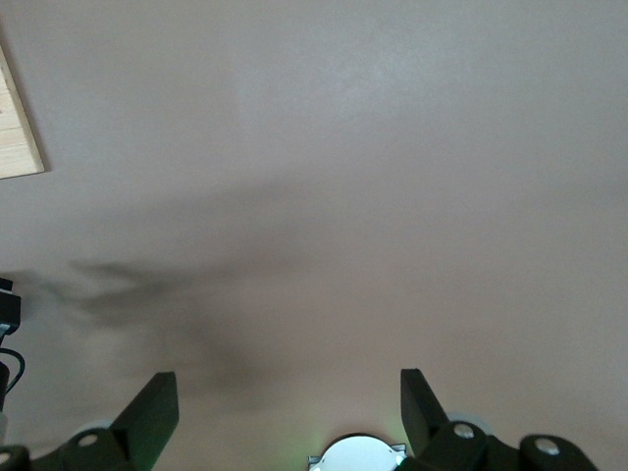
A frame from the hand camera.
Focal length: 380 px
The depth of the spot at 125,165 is 0.55 m.
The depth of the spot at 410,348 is 0.65 m.
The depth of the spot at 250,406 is 0.68 m.
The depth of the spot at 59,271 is 0.60 m.
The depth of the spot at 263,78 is 0.52 m.
